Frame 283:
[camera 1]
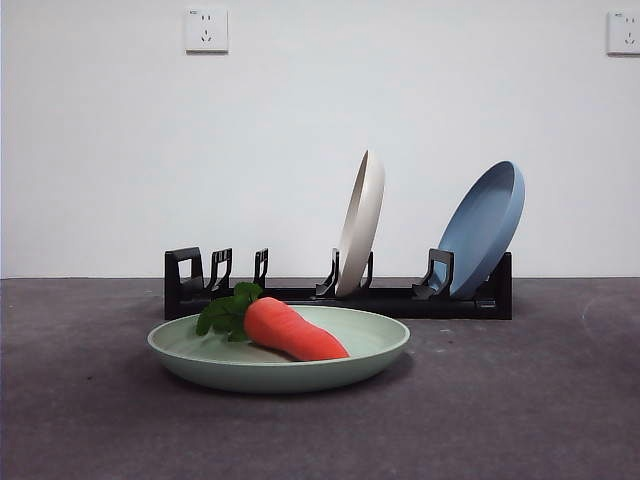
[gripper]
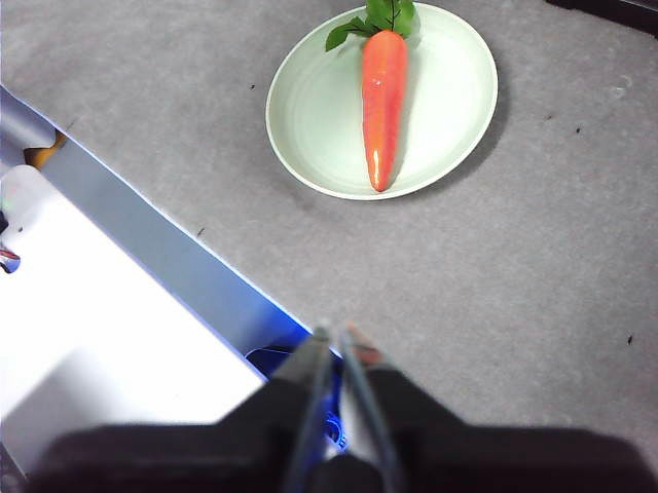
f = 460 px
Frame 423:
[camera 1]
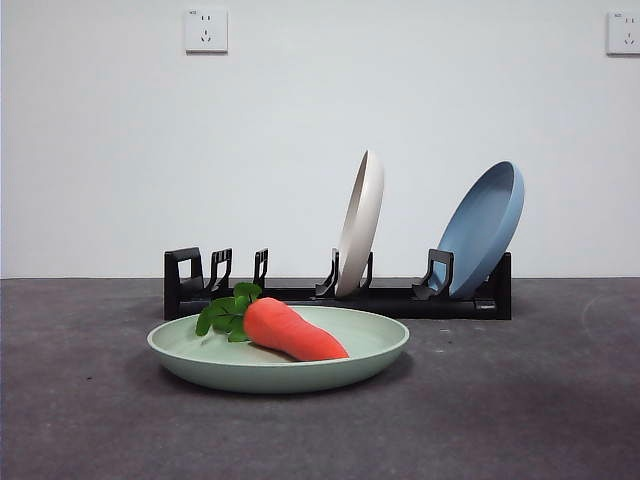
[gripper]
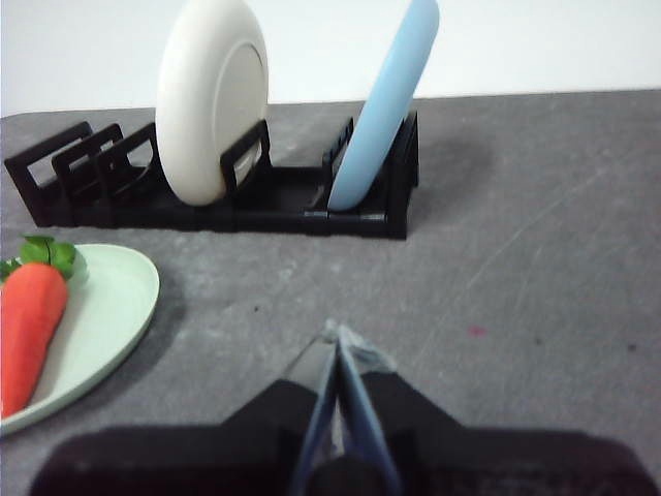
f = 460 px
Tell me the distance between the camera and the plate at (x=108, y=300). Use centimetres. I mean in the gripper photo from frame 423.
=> 37.7 centimetres.
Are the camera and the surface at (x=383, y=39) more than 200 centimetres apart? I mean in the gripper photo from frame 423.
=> no
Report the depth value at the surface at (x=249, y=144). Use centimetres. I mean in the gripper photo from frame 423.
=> 46.9 centimetres or so.
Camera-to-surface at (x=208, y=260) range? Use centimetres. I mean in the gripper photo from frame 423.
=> Depth: 41.7 centimetres.
